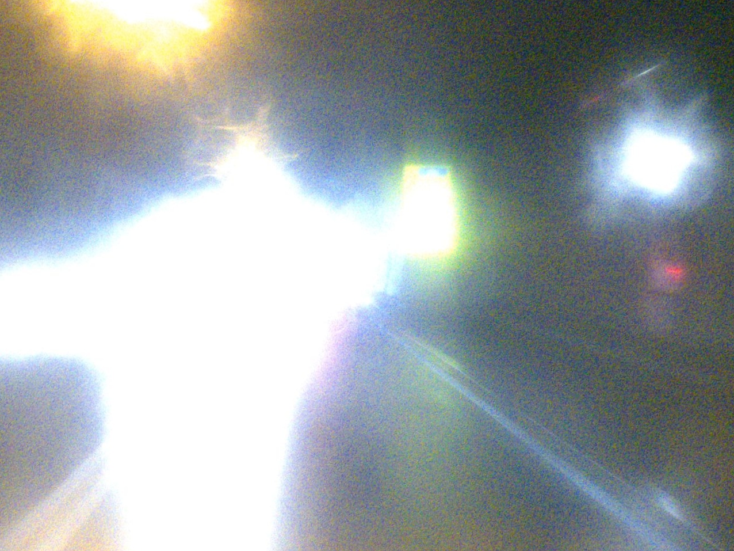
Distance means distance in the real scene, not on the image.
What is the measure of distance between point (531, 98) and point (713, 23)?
1960 centimetres

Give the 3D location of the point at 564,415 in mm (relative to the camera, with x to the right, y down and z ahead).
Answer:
(2001, 1354, 9568)

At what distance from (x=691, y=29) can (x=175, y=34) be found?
26.0ft

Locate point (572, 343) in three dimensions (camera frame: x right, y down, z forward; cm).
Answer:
(356, 112, 1636)

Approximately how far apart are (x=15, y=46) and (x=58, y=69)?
141cm

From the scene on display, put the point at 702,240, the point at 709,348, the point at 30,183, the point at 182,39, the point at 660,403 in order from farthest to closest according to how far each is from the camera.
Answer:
the point at 30,183 > the point at 182,39 > the point at 709,348 > the point at 702,240 > the point at 660,403

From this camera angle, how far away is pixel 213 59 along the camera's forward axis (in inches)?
651

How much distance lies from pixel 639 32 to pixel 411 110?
777 inches

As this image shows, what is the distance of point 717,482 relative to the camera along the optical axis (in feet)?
22.0

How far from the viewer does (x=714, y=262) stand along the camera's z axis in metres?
14.1

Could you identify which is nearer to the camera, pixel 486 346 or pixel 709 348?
pixel 709 348

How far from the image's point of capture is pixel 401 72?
108ft

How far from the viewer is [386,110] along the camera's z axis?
108 feet

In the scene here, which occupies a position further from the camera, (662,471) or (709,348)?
(709,348)

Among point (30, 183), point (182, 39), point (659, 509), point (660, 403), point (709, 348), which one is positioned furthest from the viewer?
point (30, 183)

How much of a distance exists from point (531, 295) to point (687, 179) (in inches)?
765

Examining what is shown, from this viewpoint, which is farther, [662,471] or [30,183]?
[30,183]

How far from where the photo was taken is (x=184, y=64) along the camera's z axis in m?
16.3

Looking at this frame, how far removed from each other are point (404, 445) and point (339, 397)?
2.78m

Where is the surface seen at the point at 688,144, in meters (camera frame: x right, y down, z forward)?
(4.67, -1.82, 13.77)

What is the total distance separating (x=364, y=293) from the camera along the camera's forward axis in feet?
110

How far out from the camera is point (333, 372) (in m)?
33.4

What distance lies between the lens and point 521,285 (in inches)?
1308
